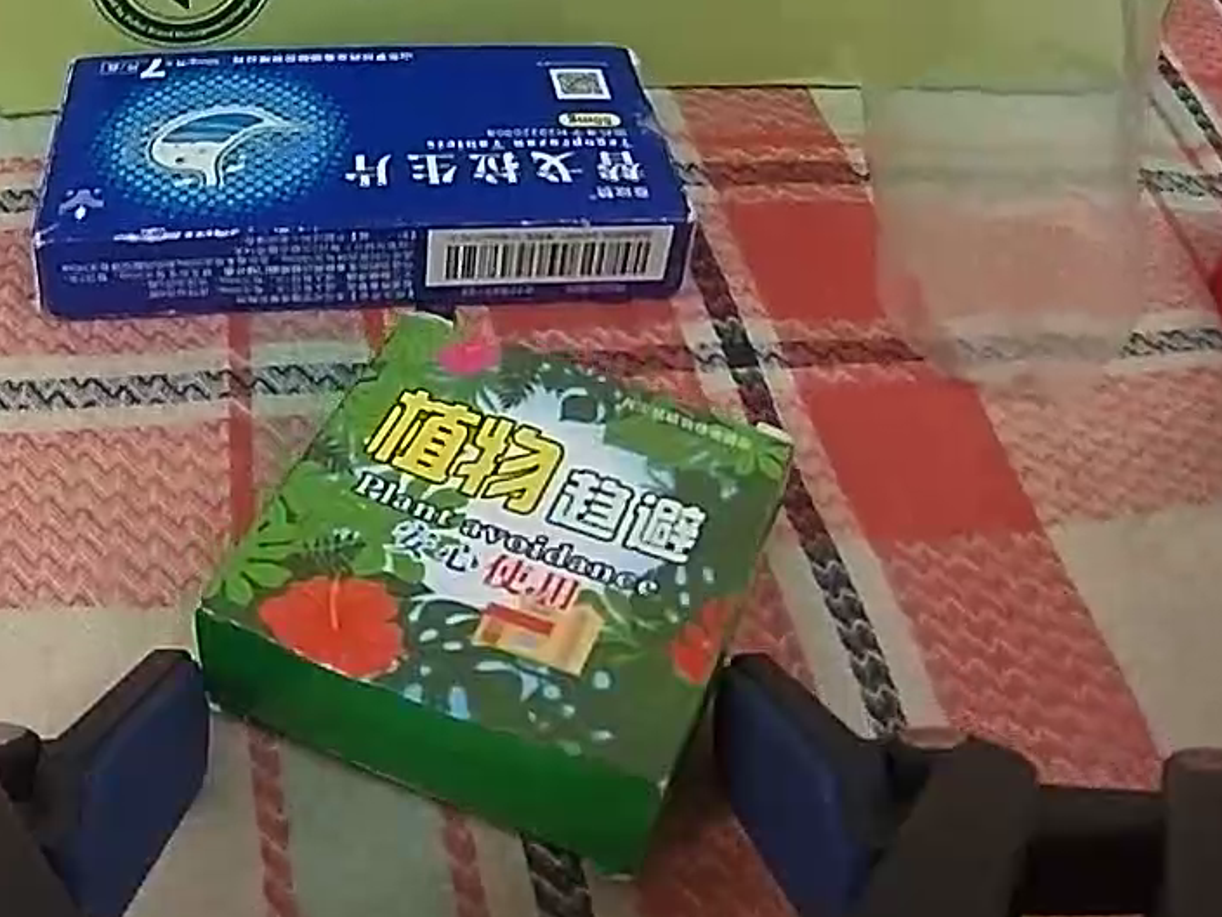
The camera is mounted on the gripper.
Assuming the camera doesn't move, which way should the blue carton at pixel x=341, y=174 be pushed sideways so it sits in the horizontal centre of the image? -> Right.
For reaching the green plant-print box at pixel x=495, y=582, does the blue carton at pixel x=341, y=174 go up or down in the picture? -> Down.
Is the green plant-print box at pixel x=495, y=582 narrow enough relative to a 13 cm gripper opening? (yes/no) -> Yes.
